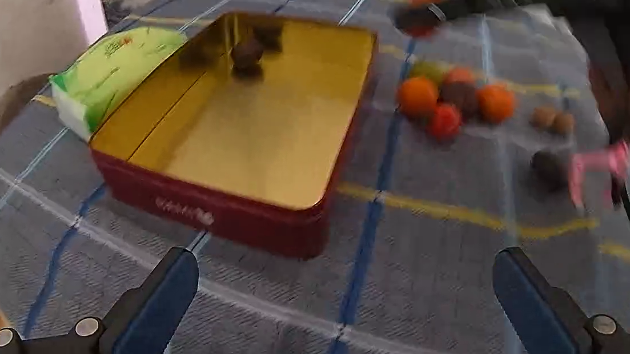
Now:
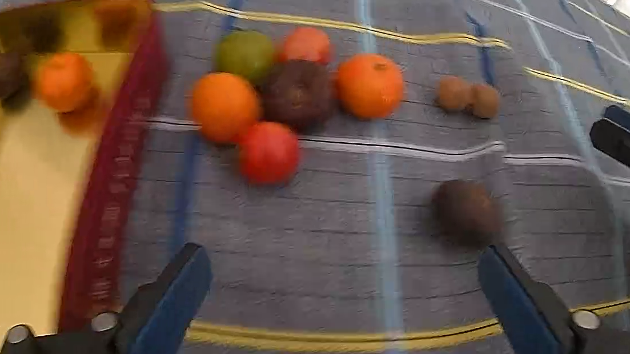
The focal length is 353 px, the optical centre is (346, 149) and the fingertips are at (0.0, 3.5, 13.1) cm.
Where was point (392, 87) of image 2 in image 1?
[511, 105]
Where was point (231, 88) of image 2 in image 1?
[426, 86]
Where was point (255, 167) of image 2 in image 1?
[436, 130]
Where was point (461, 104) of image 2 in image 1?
[547, 125]
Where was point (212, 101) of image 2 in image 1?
[414, 93]
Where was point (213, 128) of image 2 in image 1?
[411, 107]
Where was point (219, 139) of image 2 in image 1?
[413, 114]
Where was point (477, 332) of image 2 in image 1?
[559, 230]
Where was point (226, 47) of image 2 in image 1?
[418, 67]
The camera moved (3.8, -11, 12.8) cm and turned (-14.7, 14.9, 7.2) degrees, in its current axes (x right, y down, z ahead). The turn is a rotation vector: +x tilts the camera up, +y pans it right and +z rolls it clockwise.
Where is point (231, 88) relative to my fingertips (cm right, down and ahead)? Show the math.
In image 1: (426, 86)
Lens distortion: small
Corrected for the turn = (426, 86) rotated by (14.7, -14.9, -7.2) degrees = (320, -16)
Shift in y = -16 − 88 = -104 px
Pixels from centre = -16 − 149 = -165 px
Depth = (focal length × move down − pixels from centre × move ahead) / shift = (353 × (-11) − (-165) × 12.8) / (-104) = (-3883 − (-2112)) / (-104) = -1771 / (-104) = 17.0 cm
Right of the camera ≈ -5.8 cm
Down from the camera ≈ -3.0 cm
From the fingertips = (right, down, depth) − fingertips = (-5.8, -3.0, 17.0) − (0.0, 3.5, 13.1) = (-5.8, -6.5, 3.9) cm
Would closing now pinch that exact spot? no
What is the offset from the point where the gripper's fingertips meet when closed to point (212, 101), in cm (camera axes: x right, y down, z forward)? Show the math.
In image 1: (414, 93)
Lens distortion: small
Corrected for the turn = (414, 93) rotated by (14.7, -14.9, -7.2) degrees = (309, -8)
Shift in y = -8 − 101 = -109 px
Pixels from centre = -8 − 149 = -157 px
Depth = (focal length × move down − pixels from centre × move ahead) / shift = (353 × (-11) − (-157) × 12.8) / (-109) = (-3883 − (-2009.6)) / (-109) = -1873.4 / (-109) = 17.2 cm
Right of the camera ≈ -6.9 cm
Down from the camera ≈ -2.4 cm
From the fingertips = (right, down, depth) − fingertips = (-6.9, -2.4, 17.2) − (0.0, 3.5, 13.1) = (-6.9, -5.9, 4.1) cm
Would closing now pinch that exact spot? no
